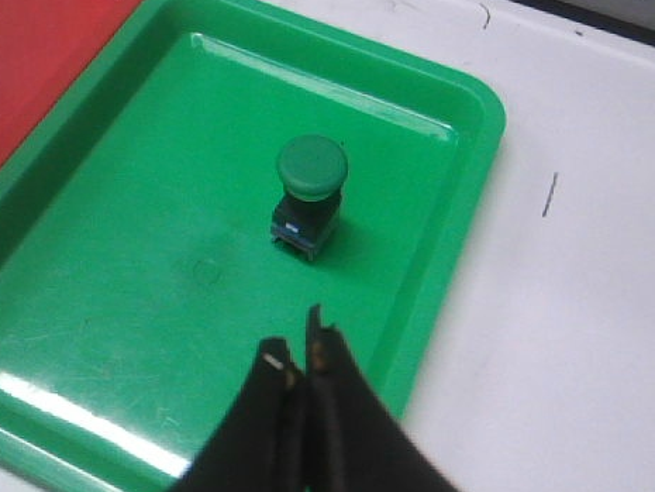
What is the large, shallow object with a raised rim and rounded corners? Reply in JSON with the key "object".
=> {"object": "tray"}
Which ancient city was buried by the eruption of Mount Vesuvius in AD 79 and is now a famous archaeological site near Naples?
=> Pompeii was buried by the eruption of Mount Vesuvius in AD 79.
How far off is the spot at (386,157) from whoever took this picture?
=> 455mm
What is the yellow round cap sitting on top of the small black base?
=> The round cap on the black base is green, not yellow.
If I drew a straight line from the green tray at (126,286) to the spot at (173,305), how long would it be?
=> 30mm
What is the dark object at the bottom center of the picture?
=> The robot's gripper
